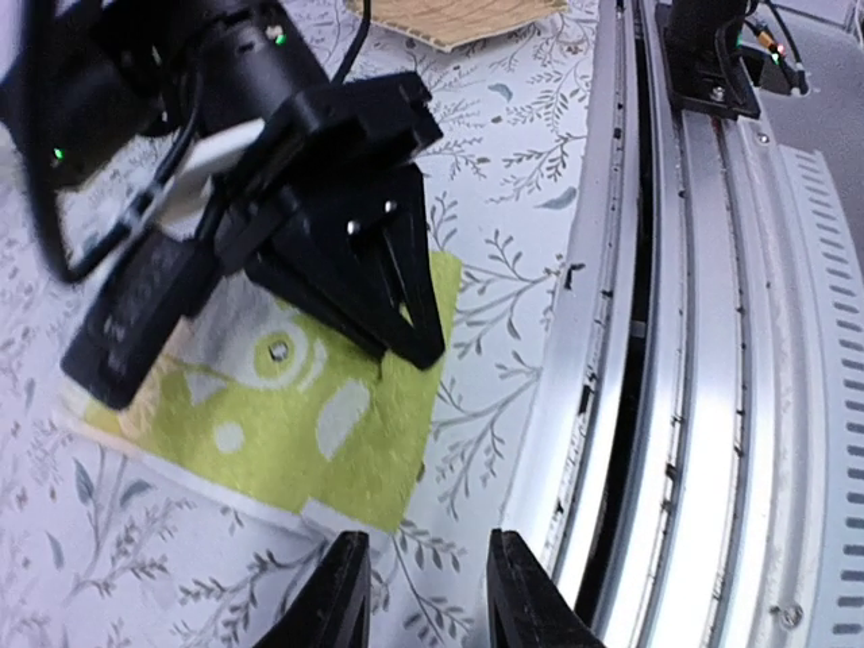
Query: The towel @ (259, 408): how far in front of the fingers, along the direction the hand points (mm)?
Result: 91
Query: What side-to-side motion aligns the claw with the towel @ (259, 408) (mm)? Positive means right.
Result: -74
